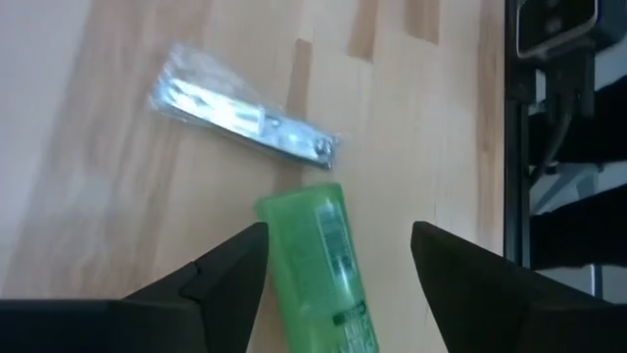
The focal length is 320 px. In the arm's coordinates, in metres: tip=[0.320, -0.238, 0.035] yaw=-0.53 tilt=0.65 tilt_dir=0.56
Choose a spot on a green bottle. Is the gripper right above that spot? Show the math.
Green bottle: pixel (318, 259)
Spot straight below the gripper: (326, 237)
Gap right in the image: about -0.003 m
Gap up in the image: about -0.009 m
Image right, in the arm's axes = (cos(yaw), sin(yaw)) = (cos(-0.53), sin(-0.53)) = (0.863, -0.506)
Image up, in the arm's axes = (-sin(yaw), cos(yaw)) = (0.506, 0.863)
Move = gap right * image right + gap up * image up = -0.003 * (0.863, -0.506) + (-0.009) * (0.506, 0.863) = (-0.007, -0.006) m
Goal = tip + move = (0.320, -0.238) + (-0.007, -0.006) = (0.313, -0.244) m
Length of the move = sqrt((-0.007)^2 + (-0.006)^2) = 0.009 m
Lined up (within 0.02 m)? 0.009 < 0.02, so yes
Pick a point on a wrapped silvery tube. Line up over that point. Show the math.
Wrapped silvery tube: pixel (246, 109)
Spot straight below the gripper: (326, 237)
Gap right in the image: about -0.033 m
Gap up in the image: about 0.056 m
Image right, in the arm's axes = (cos(yaw), sin(yaw)) = (cos(-0.53), sin(-0.53)) = (0.863, -0.506)
Image up, in the arm's axes = (-sin(yaw), cos(yaw)) = (0.506, 0.863)
Move = gap right * image right + gap up * image up = -0.033 * (0.863, -0.506) + 0.056 * (0.506, 0.863) = (0.000, 0.065) m
Goal = tip + move = (0.320, -0.238) + (0.000, 0.065) = (0.320, -0.173) m
Length of the move = sqrt(0.000^2 + 0.065^2) = 0.065 m
Already lined up (within 0.02 m)? 0.065 >= 0.02, so no
